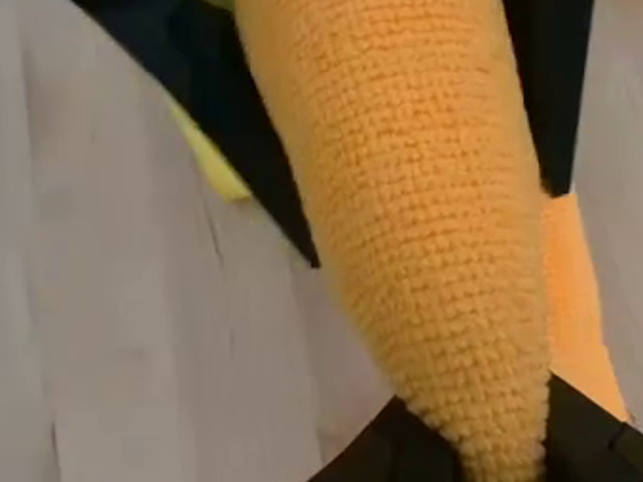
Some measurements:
Quick one: depth of the narrow roll at (494, 452)? Answer in a sentence.
=> The narrow roll at (494, 452) sits 77 mm from the camera.
Distance of the point at (617, 158) from camera < 360 mm?
=> yes
Please tell me the depth of the point at (317, 306) as seen from the camera. Answer in a sentence.
=> From where the picture was taken, the point at (317, 306) is about 228 mm away.
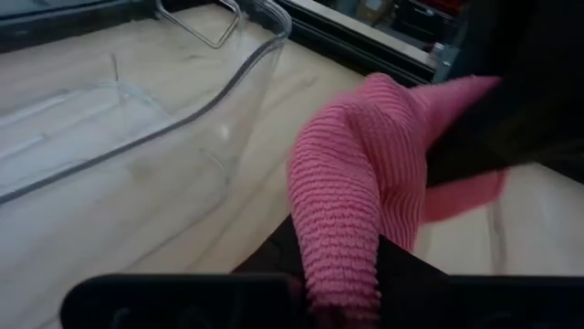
Quick one: depth of the pink towel at (365, 174)? Answer in a sentence.
=> The pink towel at (365, 174) sits 84 mm from the camera.
Distance of the point at (252, 219) from camera < 400 mm?
=> yes
Please tell me the depth of the point at (549, 194) as seen from the camera. Answer in a sentence.
=> From where the picture was taken, the point at (549, 194) is about 283 mm away.
